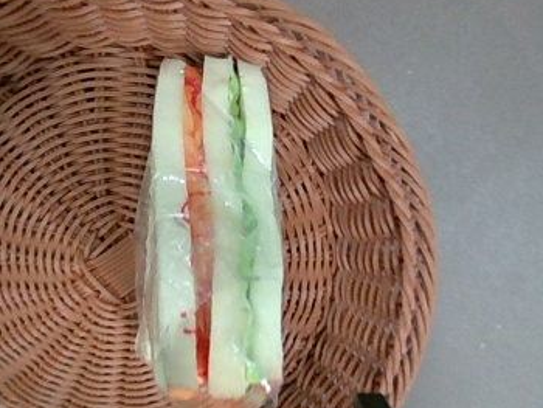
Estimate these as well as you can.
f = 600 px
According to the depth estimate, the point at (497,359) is 0.353 meters from the camera.
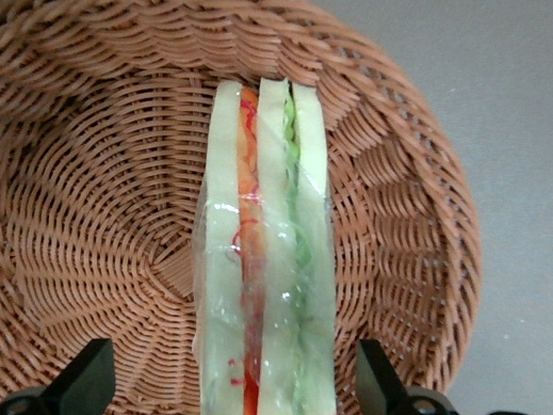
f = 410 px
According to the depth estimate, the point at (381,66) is 0.166 meters from the camera.
